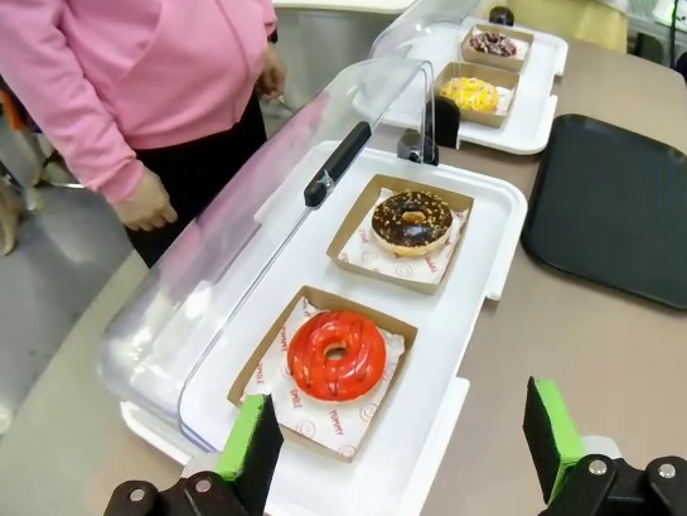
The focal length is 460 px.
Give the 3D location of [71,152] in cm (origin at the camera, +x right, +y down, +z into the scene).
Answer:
(-41.1, -15.8, 59.2)

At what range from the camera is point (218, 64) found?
0.663 m

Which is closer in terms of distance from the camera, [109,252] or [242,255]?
[242,255]

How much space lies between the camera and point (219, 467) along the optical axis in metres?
0.103

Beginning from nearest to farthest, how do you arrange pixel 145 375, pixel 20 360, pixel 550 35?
pixel 145 375 < pixel 550 35 < pixel 20 360

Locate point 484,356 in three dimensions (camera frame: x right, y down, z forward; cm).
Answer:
(14.2, 10.0, 44.0)

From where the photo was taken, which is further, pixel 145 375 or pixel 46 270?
pixel 46 270

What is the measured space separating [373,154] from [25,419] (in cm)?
169.8

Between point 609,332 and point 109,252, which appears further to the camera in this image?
point 109,252

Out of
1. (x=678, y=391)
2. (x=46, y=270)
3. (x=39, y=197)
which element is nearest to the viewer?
(x=678, y=391)

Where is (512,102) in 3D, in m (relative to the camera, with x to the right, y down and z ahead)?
(0.280, -0.260, 0.699)

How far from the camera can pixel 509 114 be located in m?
0.691

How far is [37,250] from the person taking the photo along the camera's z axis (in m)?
1.964

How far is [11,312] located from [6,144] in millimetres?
1717

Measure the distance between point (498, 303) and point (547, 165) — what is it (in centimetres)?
25.9

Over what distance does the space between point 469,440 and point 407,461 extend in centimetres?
6.2

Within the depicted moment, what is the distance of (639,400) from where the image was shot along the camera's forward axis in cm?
38.4

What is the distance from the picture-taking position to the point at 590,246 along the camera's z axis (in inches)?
20.16

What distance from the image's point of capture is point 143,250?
0.929 meters

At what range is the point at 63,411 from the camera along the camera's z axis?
1426 millimetres

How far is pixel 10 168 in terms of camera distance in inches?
96.32

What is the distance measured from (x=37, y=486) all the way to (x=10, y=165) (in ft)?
7.259

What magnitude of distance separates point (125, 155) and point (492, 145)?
548 millimetres
